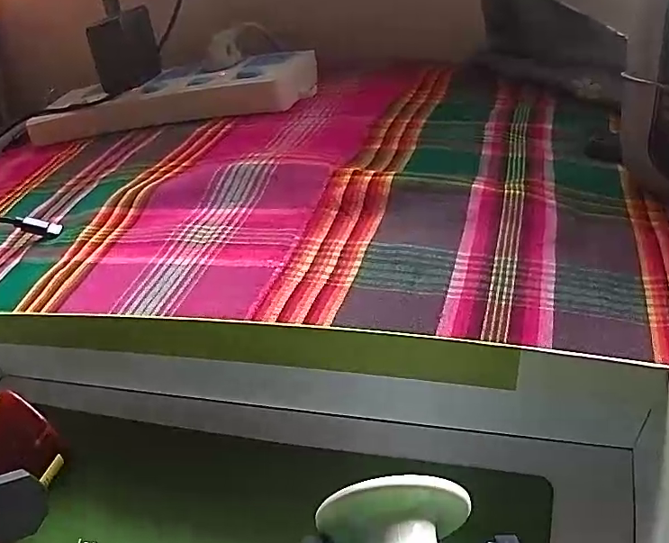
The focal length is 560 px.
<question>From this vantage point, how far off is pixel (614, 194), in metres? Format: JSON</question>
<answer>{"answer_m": 0.251}</answer>
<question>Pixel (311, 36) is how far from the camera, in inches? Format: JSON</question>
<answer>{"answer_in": 17.8}</answer>
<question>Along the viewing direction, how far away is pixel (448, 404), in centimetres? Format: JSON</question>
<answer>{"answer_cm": 13.8}</answer>
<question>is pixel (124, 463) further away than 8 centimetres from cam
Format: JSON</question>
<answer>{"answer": true}</answer>
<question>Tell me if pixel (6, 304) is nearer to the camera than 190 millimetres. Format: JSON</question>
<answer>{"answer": false}</answer>
